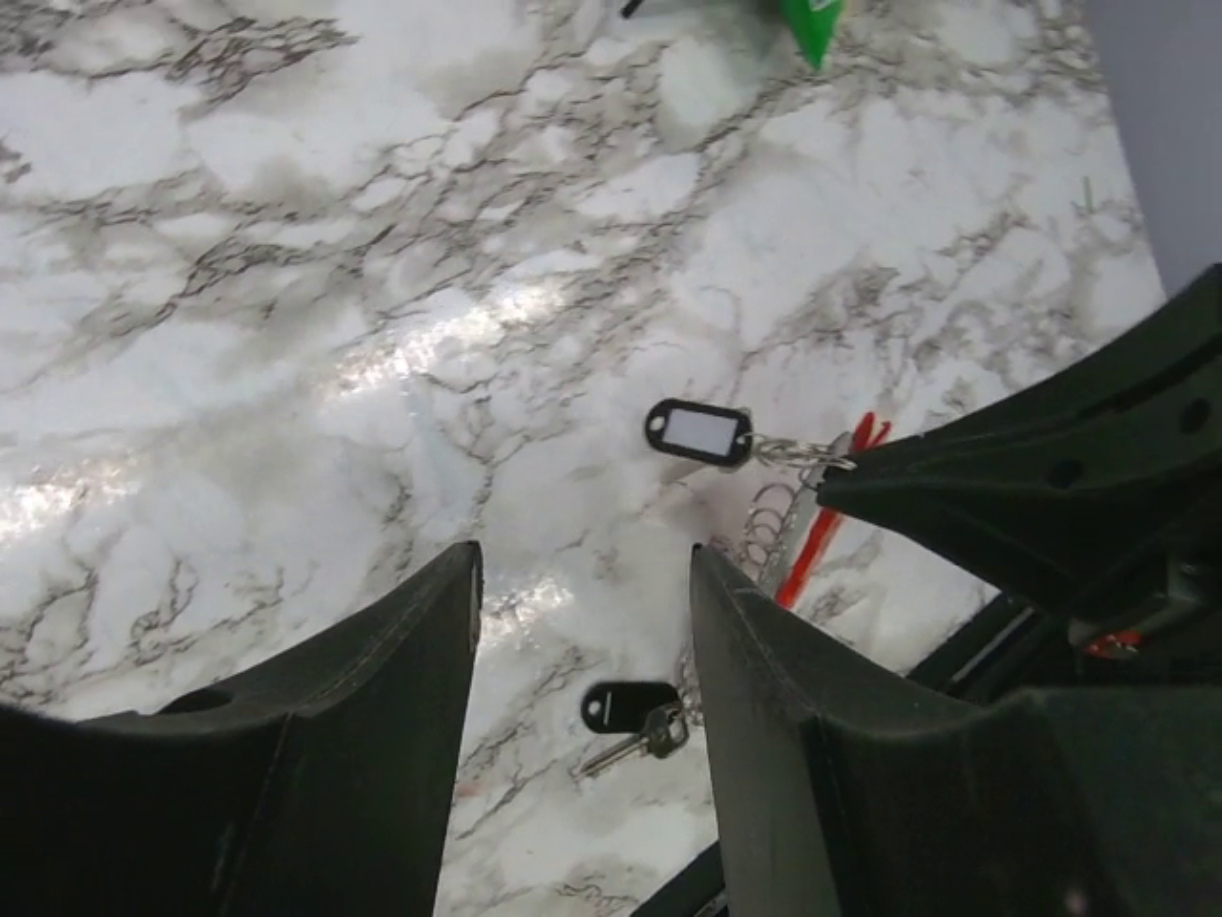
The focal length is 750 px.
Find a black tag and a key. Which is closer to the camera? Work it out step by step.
Black tag: pixel (697, 430), depth ≈ 29.2 cm
Key: pixel (663, 734), depth ≈ 33.4 cm
Comparison: 29.2 < 33.4
Closer to the camera: black tag
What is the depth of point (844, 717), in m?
0.067
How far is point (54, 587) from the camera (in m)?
0.232
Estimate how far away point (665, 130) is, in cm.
35.9
